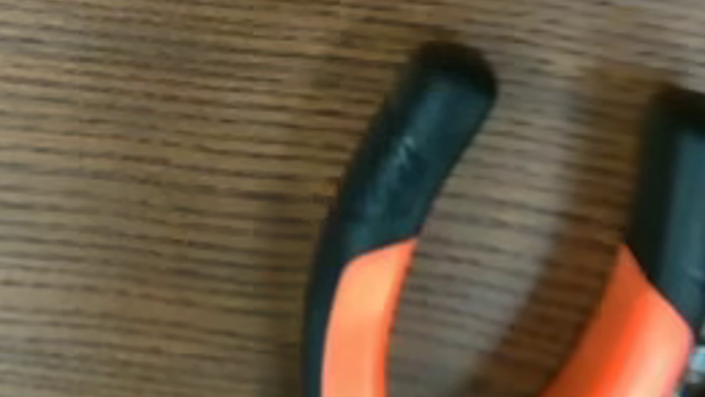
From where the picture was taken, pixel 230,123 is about 13 cm away.
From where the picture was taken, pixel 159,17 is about 13 cm away.
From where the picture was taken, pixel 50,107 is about 13 cm away.
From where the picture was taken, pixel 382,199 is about 13 cm away.
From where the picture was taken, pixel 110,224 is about 14 cm away.
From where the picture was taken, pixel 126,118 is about 13 cm away.
